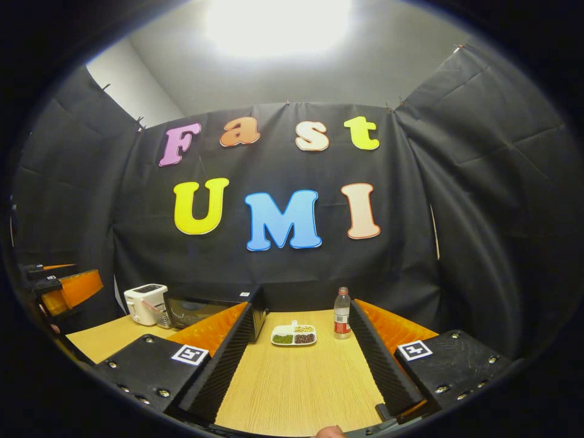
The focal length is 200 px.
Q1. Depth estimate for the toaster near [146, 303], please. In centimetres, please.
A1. 52.8 centimetres

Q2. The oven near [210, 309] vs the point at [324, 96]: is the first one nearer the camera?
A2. yes

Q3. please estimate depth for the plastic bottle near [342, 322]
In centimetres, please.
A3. 53.0 centimetres

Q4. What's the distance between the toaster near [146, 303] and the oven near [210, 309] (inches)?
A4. 12.0 inches

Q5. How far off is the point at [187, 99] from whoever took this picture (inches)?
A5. 81.0 inches

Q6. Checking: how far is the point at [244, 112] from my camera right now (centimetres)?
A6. 106.3 centimetres

